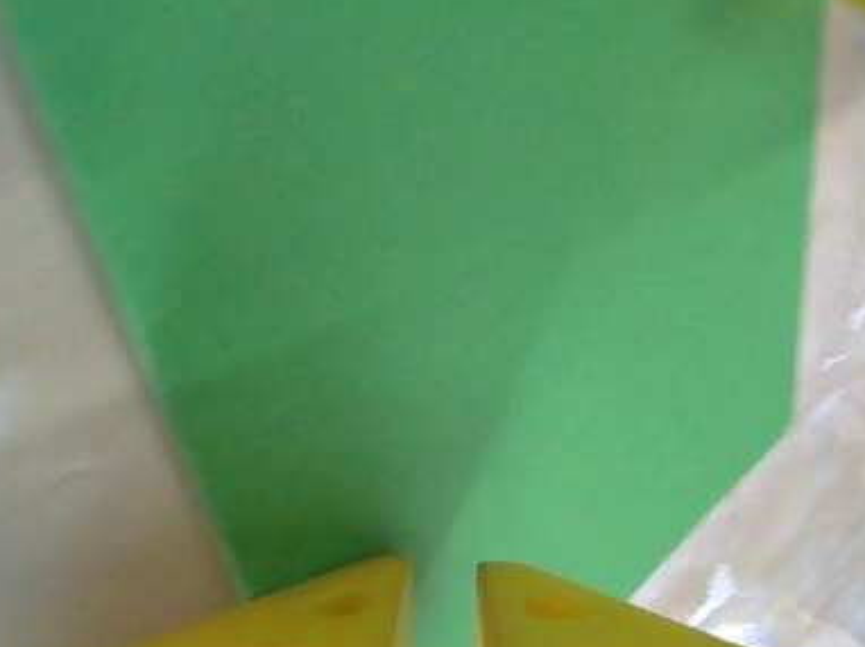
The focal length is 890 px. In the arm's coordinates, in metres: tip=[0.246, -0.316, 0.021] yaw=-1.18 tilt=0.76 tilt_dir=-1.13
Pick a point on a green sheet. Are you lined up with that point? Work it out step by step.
Green sheet: pixel (420, 84)
Going straight down, the gripper lands at: (417, 581)
Gap right in the picture: about 0.001 m
Gap up in the picture: about 0.053 m
Picture right, in the arm's axes = (cos(yaw), sin(yaw)) = (cos(-1.18), sin(-1.18)) = (0.381, -0.925)
Picture up, in the arm's axes = (-sin(yaw), cos(yaw)) = (0.925, 0.381)
Move = gap right * picture right + gap up * picture up = 0.001 * (0.381, -0.925) + 0.053 * (0.925, 0.381) = (0.049, 0.019) m
Goal = tip + move = (0.246, -0.316) + (0.049, 0.019) = (0.295, -0.297) m
Length of the move = sqrt(0.049^2 + 0.019^2) = 0.053 m
Lined up (within 0.02 m)? 0.053 >= 0.02, so no
